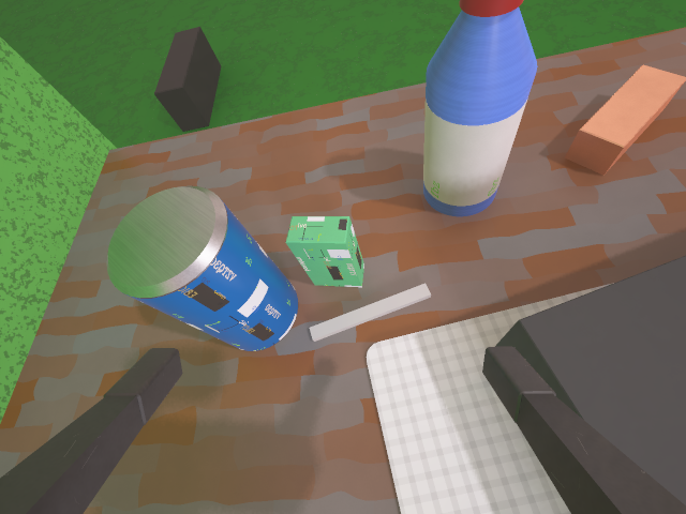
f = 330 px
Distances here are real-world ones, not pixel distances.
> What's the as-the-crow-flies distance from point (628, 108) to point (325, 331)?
11 inches
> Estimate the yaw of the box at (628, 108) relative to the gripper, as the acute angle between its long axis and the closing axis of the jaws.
43 degrees
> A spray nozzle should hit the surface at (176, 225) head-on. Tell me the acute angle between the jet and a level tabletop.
90 degrees
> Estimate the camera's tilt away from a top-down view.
30 degrees
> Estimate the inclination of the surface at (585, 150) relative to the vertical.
0 degrees
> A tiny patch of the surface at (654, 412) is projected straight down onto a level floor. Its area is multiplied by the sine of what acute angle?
90 degrees
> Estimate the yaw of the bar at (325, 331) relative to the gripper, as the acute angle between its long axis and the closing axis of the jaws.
18 degrees
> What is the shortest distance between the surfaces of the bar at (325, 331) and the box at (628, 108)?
7 inches
